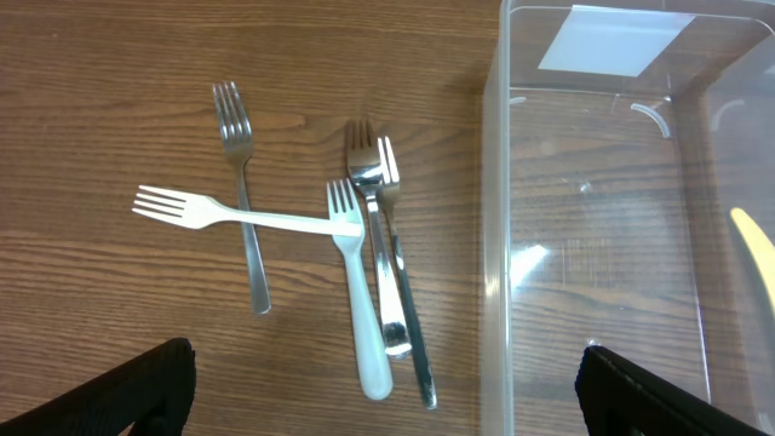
Suppose the white plastic fork @ (x=191, y=211) slid a tiny bit left within the picture. Would its on-screen distance from the metal fork @ (x=365, y=165) grow? -> yes
After turning this image a quarter turn counterclockwise, is the white plastic fork @ (x=191, y=211) above or below the metal fork @ (x=365, y=165)? -> below
